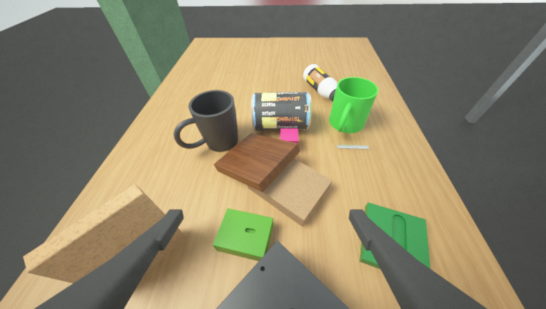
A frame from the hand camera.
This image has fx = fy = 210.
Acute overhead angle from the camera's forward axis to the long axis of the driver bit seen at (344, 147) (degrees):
85
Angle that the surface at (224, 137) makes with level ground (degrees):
85
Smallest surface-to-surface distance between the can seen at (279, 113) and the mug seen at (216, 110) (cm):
3
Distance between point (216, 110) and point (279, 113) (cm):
12
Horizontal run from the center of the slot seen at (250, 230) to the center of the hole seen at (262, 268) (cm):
6
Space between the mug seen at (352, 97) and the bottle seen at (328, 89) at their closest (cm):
2
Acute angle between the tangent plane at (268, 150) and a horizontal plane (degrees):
20
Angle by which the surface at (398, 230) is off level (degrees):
0
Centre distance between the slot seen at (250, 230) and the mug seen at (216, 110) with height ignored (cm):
20
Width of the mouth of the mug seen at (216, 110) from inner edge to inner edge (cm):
7
